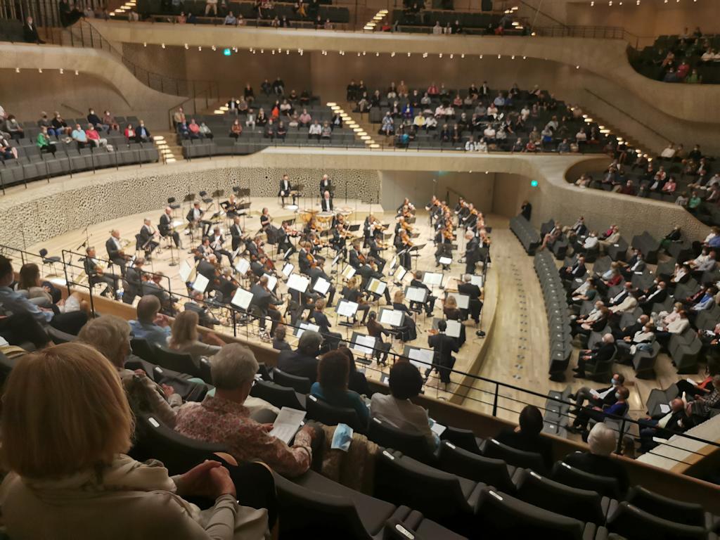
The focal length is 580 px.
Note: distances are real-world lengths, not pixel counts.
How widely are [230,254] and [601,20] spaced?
63.0 ft

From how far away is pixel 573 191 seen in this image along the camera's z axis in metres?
17.8

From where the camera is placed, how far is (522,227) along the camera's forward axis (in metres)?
19.3

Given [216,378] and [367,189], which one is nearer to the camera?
[216,378]

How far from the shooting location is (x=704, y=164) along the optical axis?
1642 cm

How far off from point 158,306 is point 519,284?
11.4 m

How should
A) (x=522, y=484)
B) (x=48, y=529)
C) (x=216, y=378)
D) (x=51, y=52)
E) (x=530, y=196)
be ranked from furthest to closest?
(x=530, y=196) > (x=51, y=52) > (x=522, y=484) > (x=216, y=378) > (x=48, y=529)

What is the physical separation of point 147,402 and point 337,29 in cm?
2262

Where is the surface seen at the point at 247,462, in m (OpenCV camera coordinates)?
(-0.47, 0.81, 2.44)

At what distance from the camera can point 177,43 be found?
21000 mm

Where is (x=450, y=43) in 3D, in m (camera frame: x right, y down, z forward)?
(3.48, -8.71, 22.38)

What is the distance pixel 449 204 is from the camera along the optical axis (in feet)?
79.8

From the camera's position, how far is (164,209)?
18672mm

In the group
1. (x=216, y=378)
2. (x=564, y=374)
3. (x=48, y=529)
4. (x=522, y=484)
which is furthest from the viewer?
(x=564, y=374)

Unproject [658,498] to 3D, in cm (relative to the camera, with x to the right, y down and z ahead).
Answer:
(196, 150, 381)

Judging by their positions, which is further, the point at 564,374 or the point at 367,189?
the point at 367,189

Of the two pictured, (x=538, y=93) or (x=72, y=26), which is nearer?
(x=72, y=26)

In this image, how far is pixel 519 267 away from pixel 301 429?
14.3m

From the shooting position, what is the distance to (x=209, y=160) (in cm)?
2023

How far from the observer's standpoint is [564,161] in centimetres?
2031

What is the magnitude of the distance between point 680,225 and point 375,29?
14384 mm

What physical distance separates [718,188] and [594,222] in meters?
3.37

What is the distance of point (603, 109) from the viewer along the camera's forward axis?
23219 mm
